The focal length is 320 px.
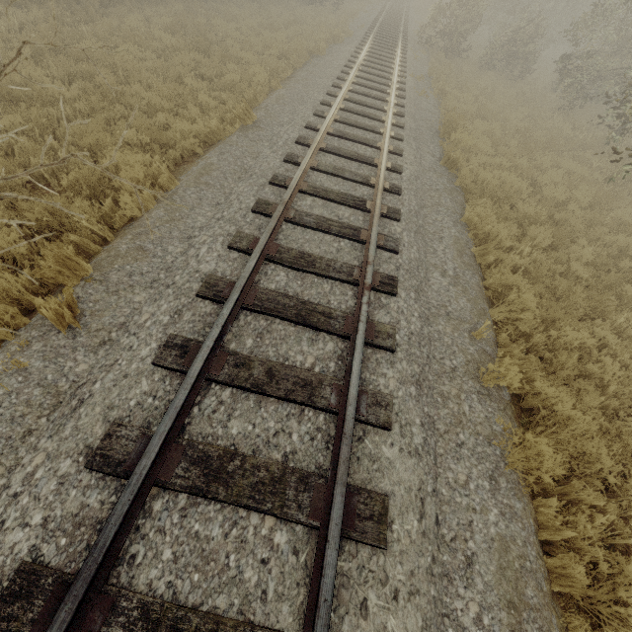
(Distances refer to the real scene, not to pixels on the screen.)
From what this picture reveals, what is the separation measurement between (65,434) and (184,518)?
1.26 metres

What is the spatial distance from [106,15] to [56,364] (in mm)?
16347

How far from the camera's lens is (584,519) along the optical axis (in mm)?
3367

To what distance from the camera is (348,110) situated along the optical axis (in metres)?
9.00

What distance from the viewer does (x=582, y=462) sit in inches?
145

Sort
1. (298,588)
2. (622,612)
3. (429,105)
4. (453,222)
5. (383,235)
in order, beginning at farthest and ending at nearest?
1. (429,105)
2. (453,222)
3. (383,235)
4. (622,612)
5. (298,588)

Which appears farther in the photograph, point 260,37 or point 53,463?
point 260,37

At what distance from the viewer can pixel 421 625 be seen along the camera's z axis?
2.36 m

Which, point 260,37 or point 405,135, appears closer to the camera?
point 405,135

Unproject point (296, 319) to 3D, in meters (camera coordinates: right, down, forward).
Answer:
(-0.23, 0.04, 3.84)

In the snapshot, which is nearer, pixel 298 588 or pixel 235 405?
pixel 298 588

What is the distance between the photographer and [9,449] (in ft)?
8.65

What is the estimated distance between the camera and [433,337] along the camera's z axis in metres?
4.38

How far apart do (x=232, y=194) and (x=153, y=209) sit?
52.0 inches

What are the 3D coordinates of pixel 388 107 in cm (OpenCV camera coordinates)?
(226, -650, 984)

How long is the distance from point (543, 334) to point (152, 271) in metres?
5.93

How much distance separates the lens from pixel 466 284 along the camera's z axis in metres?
5.30

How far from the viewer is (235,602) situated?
2.21 metres

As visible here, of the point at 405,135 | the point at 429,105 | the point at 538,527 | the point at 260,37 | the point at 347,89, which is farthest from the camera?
the point at 260,37

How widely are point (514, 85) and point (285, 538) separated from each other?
24.2 m

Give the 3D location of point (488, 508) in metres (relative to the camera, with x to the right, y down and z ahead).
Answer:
(1.68, 1.88, 3.09)

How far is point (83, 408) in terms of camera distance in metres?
2.85

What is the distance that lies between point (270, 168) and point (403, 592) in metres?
6.43
